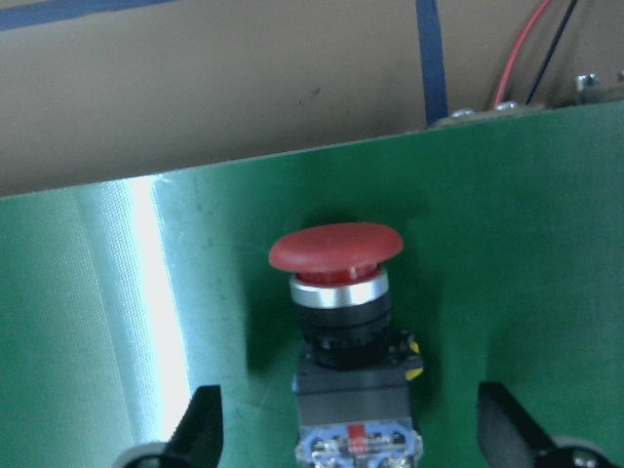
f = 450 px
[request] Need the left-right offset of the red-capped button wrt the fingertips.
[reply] Left by 0.7 cm.
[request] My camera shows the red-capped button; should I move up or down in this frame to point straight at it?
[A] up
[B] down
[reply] [A] up
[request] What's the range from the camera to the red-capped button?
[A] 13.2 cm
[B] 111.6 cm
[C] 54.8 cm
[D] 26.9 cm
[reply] [A] 13.2 cm
